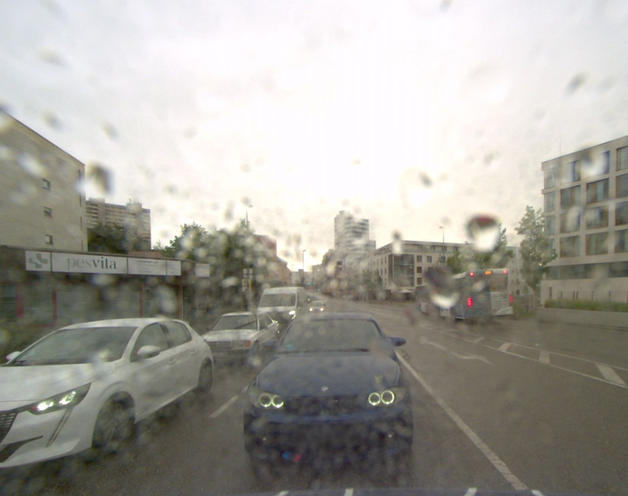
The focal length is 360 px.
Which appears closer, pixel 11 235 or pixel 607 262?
pixel 11 235

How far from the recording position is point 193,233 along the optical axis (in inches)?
1911

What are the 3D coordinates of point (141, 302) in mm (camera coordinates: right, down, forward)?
(-9203, 3095, 20497)

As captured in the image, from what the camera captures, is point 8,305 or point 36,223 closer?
point 8,305

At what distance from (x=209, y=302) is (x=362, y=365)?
110 feet

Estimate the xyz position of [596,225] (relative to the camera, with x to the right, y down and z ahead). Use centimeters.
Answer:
(3565, -286, 4341)

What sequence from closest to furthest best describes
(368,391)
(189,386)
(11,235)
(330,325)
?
(368,391)
(330,325)
(189,386)
(11,235)

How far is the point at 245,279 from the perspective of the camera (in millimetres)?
35366

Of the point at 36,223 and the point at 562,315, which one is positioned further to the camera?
the point at 36,223

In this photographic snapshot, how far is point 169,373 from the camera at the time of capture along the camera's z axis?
5.30m

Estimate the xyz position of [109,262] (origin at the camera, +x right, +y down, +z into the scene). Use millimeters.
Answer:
(-9547, 839, 18420)

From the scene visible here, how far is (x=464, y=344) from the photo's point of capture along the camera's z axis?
39.4ft

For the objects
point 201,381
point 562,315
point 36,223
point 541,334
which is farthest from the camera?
point 36,223

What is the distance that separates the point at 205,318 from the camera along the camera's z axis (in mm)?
30274

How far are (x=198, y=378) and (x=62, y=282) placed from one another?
1534cm

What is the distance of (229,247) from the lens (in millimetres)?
45783

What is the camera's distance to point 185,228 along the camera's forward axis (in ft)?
157

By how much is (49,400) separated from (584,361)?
10629mm

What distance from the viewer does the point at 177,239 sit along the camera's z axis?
47.6 m

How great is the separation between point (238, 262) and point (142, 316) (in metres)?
26.0

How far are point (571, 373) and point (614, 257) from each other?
46.0 m

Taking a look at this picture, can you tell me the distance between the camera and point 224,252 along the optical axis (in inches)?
1802

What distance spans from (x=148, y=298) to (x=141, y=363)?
18675mm
